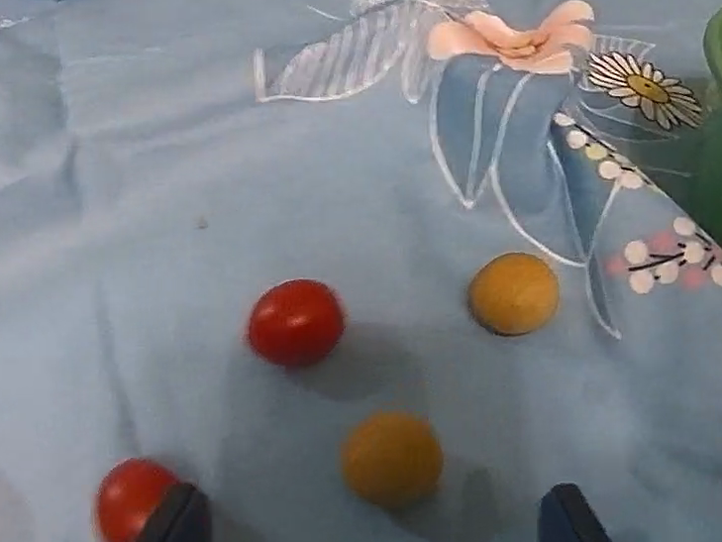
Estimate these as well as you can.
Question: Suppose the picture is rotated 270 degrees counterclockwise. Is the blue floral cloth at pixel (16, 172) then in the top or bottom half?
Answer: top

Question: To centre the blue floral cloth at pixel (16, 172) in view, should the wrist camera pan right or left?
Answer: left

